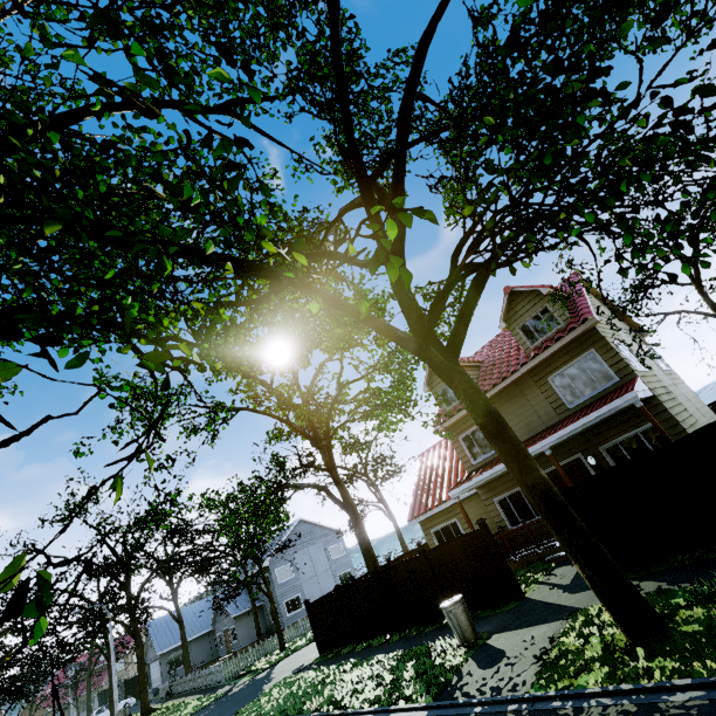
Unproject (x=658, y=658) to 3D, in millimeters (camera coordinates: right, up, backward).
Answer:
(4220, -4205, -5323)

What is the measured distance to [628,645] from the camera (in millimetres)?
5859

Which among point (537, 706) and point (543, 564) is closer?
point (537, 706)

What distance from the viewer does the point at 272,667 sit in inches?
858

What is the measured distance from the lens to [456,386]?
24.0ft

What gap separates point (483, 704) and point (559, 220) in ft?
26.1

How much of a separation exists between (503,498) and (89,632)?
1132 inches

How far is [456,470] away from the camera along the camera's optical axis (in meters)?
19.5

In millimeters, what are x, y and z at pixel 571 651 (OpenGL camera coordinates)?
(3710, -5073, -6583)

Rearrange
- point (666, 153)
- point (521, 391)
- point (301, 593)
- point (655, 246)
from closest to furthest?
point (666, 153), point (655, 246), point (521, 391), point (301, 593)

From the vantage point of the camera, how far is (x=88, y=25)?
2.26 meters

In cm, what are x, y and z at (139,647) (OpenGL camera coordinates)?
(-1618, -2142, -2835)

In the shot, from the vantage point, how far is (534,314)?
1521cm

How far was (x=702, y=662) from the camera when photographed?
15.6ft

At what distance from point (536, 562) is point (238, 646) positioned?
37069 millimetres

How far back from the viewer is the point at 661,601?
6.53 metres

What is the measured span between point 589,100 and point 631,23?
62 centimetres

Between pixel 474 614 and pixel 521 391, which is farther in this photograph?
pixel 521 391

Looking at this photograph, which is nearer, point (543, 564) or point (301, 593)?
point (543, 564)

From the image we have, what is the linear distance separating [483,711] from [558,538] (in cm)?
305

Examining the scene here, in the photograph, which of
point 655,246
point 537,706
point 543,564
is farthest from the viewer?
point 543,564

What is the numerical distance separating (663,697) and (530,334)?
12.4 meters

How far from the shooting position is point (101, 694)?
173ft
